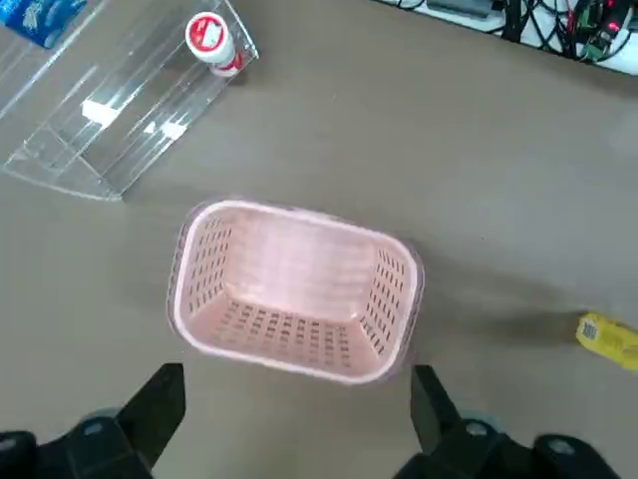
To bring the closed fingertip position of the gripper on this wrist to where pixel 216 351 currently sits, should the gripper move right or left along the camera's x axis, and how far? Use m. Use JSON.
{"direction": "left", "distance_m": 0.121}

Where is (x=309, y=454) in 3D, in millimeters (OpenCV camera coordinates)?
(-20, 374, 687)

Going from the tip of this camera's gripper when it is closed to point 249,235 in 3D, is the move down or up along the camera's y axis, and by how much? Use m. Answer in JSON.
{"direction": "up", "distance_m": 0.067}

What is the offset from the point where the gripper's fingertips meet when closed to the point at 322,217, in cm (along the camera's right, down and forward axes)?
(1.0, -8.4, 31.0)

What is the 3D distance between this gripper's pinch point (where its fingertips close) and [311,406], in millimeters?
569

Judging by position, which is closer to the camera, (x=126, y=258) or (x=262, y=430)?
(x=126, y=258)

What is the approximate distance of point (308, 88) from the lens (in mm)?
601

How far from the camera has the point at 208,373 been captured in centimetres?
66.3

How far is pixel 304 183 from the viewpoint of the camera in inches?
24.50

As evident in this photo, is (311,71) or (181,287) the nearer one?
(181,287)

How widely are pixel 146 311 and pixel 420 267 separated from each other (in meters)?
0.458

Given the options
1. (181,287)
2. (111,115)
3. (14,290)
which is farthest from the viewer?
(14,290)

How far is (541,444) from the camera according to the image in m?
0.091

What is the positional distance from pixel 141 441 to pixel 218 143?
21.98 inches

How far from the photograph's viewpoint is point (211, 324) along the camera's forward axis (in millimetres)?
527

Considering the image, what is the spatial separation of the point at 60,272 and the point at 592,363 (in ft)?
3.035

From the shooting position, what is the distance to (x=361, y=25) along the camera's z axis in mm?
590

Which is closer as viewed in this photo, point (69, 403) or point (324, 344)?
point (324, 344)

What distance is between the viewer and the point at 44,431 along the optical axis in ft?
2.195

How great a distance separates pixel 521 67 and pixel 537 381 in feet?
1.743

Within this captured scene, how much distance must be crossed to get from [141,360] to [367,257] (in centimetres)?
42.2

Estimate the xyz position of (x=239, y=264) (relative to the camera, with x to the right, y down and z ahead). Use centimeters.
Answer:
(-13.2, 3.3, 63.2)

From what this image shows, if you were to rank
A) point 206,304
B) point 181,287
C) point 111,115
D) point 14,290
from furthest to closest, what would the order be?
point 14,290
point 111,115
point 206,304
point 181,287

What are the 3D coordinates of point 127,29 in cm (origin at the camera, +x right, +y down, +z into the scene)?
(-29.2, -32.5, 57.8)

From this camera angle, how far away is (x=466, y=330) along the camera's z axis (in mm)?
662

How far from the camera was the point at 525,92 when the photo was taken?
60.9 cm

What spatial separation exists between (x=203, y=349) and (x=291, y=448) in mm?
326
